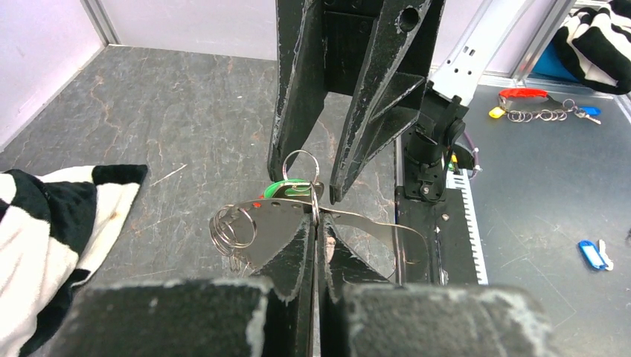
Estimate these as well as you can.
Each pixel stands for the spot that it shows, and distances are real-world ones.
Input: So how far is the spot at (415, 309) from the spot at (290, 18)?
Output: 142mm
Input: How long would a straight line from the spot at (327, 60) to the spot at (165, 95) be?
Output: 610mm
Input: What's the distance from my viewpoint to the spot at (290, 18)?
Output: 144mm
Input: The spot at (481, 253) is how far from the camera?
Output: 484mm
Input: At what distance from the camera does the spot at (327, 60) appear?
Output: 182mm
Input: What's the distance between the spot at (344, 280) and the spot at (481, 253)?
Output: 480mm
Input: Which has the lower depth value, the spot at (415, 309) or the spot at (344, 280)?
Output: the spot at (415, 309)
